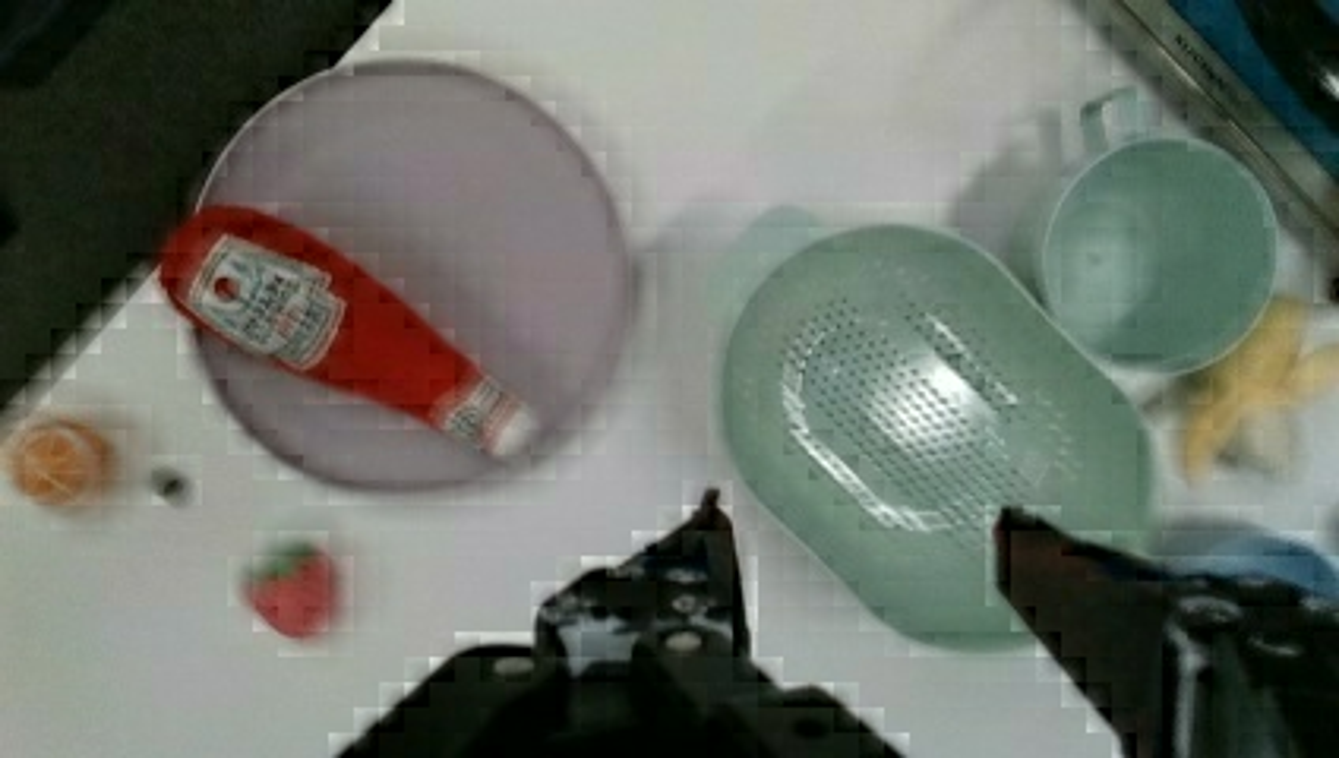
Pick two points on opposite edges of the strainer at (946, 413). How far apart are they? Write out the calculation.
True size ≈ 17.9 cm
Opposite edges: (806, 545), (1045, 320)
Apparent size = √((1045 - 806)² + (545 - 320)²) = 328 px
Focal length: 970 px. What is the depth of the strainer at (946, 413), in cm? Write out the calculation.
Depth = focal length × true size / apparent size = 970 × 17.9 / 328 = 52.9 cm
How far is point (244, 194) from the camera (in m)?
0.550
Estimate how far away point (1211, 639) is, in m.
0.117
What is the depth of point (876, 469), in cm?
55.6
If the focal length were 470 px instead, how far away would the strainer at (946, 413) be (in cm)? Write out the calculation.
Depth = focal length × true size / apparent size = 470 × 17.9 / 328 = 25.6 cm
